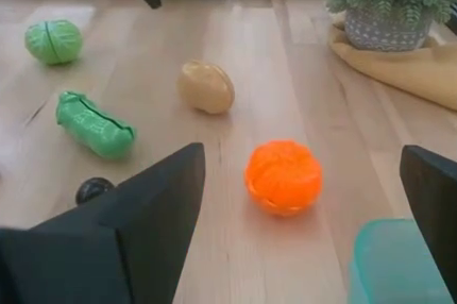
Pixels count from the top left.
Is the gripper's aim off the orange toy fruit located at (x=284, y=180) by no more than 40 millimetres? True or false?
false
Compute the lateral displacement of the light-green toy fruit located at (x=52, y=36) from the center of the fingertips. A rough figure will do. Answer in a sentence.
Compared with the fingertips, the light-green toy fruit located at (x=52, y=36) sits off to the side by 228 millimetres to the left.
State whether the pea pod appears left or right of the gripper. Answer in a sentence.
To center on the pea pod, the arm must translate left.
Measure how far the light-green toy fruit located at (x=52, y=36) sits above or below the gripper's centerline in the wrist view. A rough figure will do. Answer in a sentence.
Measured in the wrist cam image, the light-green toy fruit located at (x=52, y=36)'s vertical distance from the end effector's aim line is 3 millimetres up.
how far forward along the gripper's pointing direction is the orange toy fruit located at (x=284, y=180) relative to the finger tips
A rough figure will do. Answer in a sentence.
In the pointing direction, the distance still to close between the jaws and the orange toy fruit located at (x=284, y=180) is 96 millimetres.
Would moving the gripper 200 millimetres in its pointing direction leave it still before the pea pod? True or false?
false
